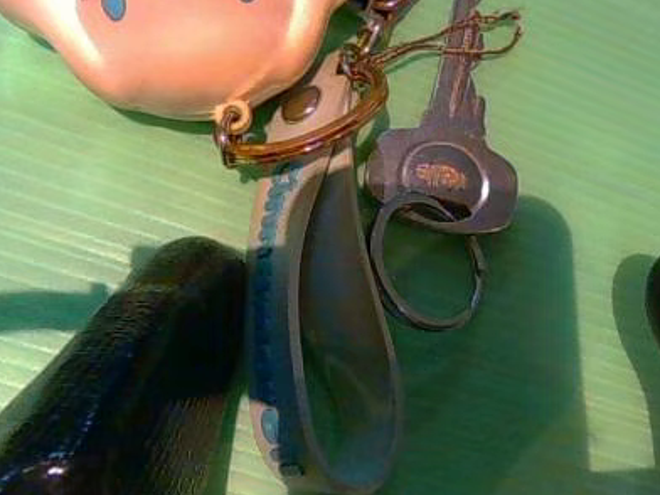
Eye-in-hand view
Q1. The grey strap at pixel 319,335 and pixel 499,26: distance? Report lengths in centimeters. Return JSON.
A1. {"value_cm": 7.4}

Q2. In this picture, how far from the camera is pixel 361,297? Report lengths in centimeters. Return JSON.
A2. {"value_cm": 10.3}

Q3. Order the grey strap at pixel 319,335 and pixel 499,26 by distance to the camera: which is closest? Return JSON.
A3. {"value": "grey strap at pixel 319,335"}

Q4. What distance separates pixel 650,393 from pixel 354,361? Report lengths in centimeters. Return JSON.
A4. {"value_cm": 5.5}

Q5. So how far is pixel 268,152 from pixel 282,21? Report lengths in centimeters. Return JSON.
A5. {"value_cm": 2.0}

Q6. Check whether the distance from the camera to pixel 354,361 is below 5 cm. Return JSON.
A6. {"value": false}

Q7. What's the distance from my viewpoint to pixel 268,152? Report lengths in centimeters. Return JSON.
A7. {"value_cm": 10.8}

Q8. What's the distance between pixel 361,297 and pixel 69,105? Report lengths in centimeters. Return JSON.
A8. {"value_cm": 5.8}

